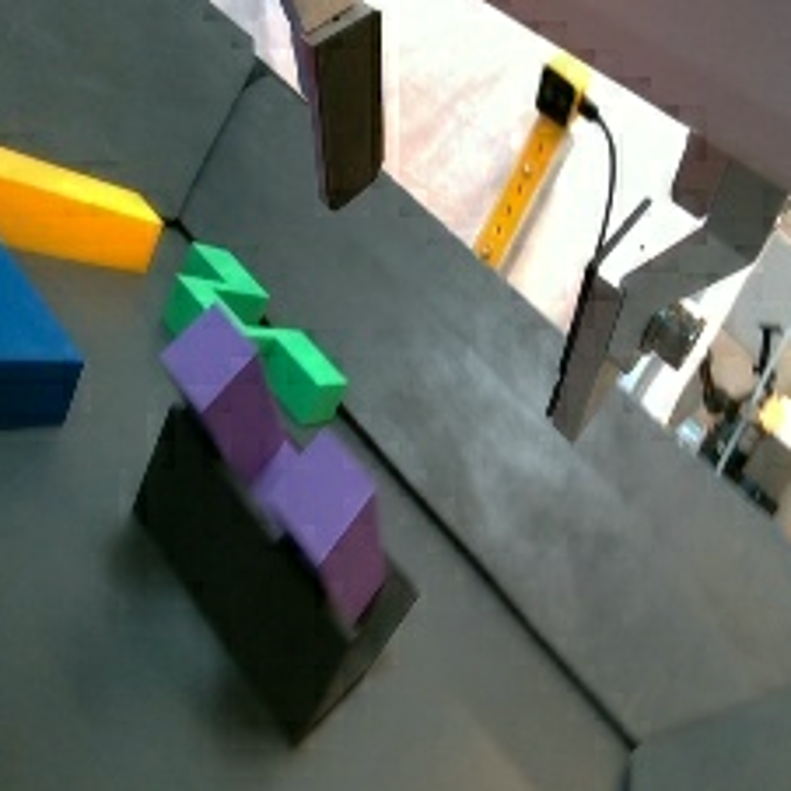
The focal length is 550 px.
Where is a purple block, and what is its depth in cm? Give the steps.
Location: (218, 372)
Opposite edges: (190, 327), (272, 453)
Apparent size = sqrt((272 - 190)^2 + (453 - 327)^2) = 150 px
Real size: about 6.6 cm
Distance = focal length * real size / apparent size = 550 * 6.6 / 150 = 24.2 cm
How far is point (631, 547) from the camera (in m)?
0.453
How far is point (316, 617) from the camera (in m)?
0.223
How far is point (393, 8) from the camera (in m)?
0.674
